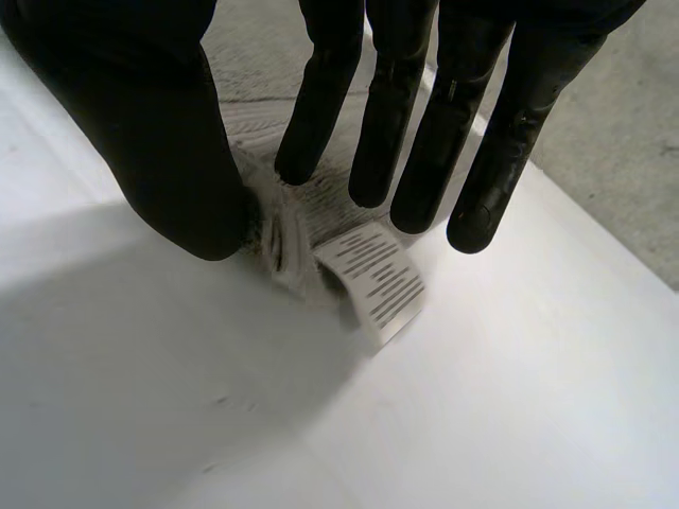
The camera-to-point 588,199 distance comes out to 53.3 cm.
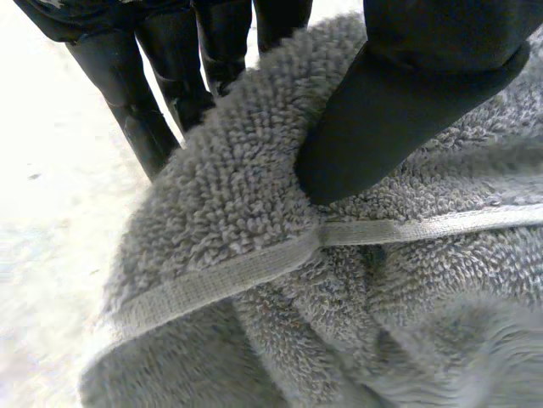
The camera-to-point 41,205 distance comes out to 49.7 cm.
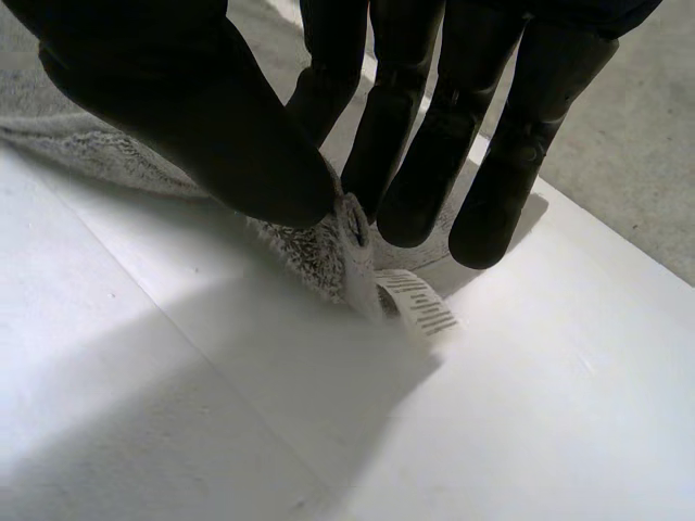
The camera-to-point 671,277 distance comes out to 50.7 cm.
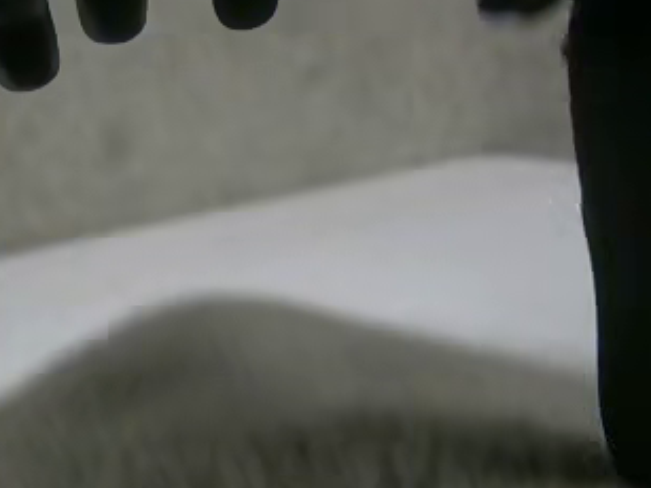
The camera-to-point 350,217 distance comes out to 68.8 cm.
